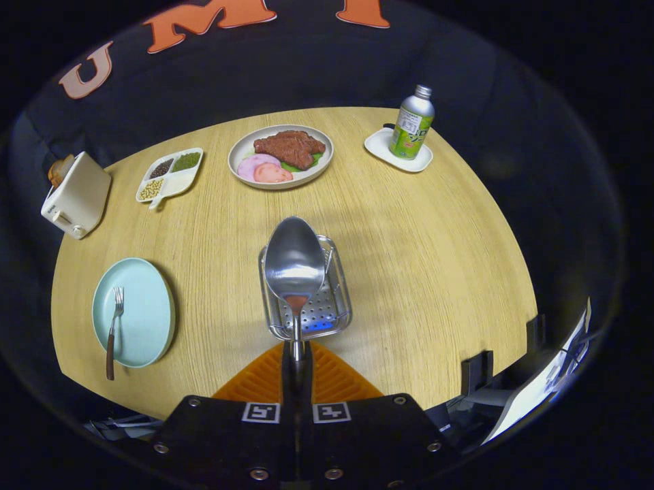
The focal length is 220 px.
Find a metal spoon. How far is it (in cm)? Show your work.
Location: (293, 254)
Edges: (269, 288), (318, 290)
Apparent size = √((318 - 269)² + (290 - 288)²) = 49 px
Physical size ≈ 3.3 cm
Depth = focal length × physical size / apparent size = 220 × 3.3 / 49 = 14.8 cm
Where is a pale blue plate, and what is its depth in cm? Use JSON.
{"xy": [142, 337], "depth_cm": 27.8}
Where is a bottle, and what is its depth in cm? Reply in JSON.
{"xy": [417, 109], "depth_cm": 25.2}
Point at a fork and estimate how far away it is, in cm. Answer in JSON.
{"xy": [118, 290], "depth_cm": 31.3}
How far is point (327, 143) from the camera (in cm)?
38.9
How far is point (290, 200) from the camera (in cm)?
36.5
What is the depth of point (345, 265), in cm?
30.9
